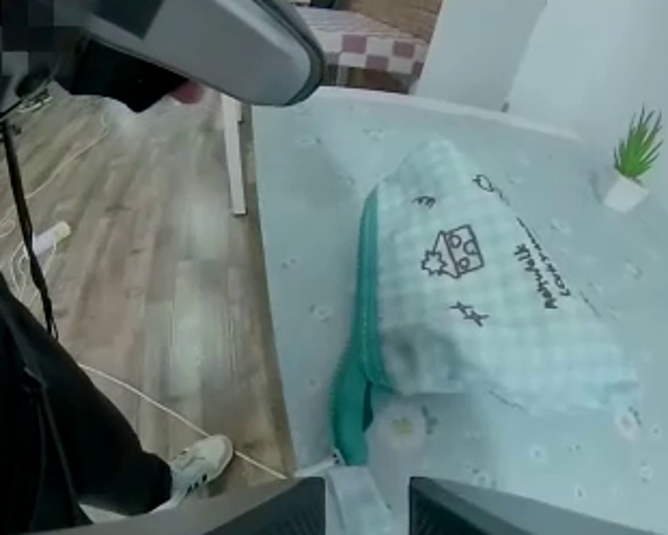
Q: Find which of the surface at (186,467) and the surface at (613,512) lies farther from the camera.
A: the surface at (186,467)
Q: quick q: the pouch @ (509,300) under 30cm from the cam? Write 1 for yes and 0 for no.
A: 1
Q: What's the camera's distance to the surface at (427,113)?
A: ~43.8cm
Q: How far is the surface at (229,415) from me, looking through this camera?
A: ~85.3cm
